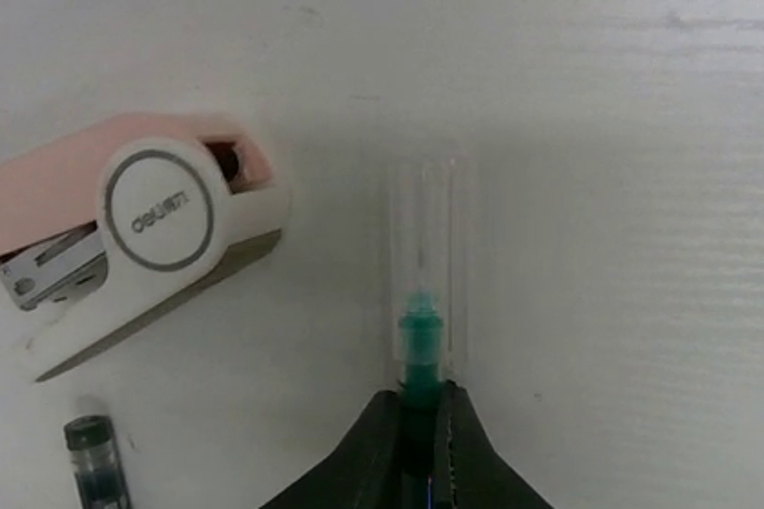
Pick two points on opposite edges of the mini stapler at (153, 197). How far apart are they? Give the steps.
True size ~ 5.7 cm
Edges: (1, 281), (254, 142)
Size in pixels = sqrt((254 - 1)**2 + (281 - 142)**2) = 289 px
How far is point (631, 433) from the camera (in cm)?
14.6
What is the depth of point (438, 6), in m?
0.131
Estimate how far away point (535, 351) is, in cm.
14.5
